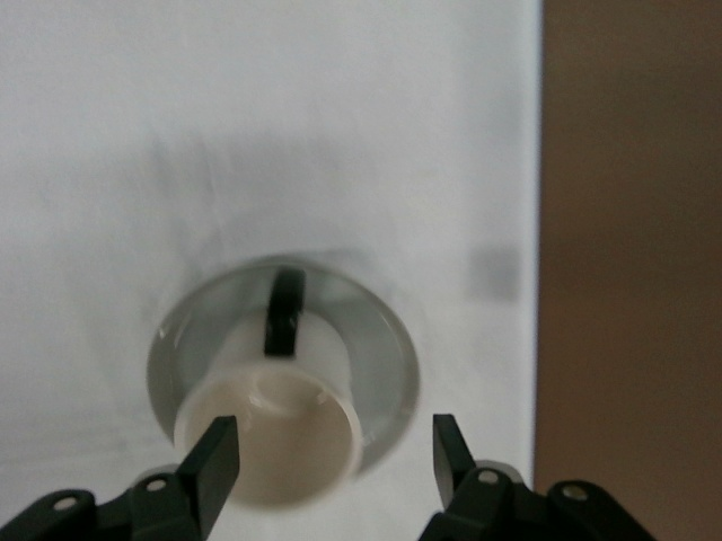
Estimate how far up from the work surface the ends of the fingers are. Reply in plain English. To bring its tips level with the work surface, the hand must descend 14.3 cm.
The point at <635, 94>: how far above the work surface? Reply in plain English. Measured up from the work surface, the point at <635, 94> is at 0.0 cm.
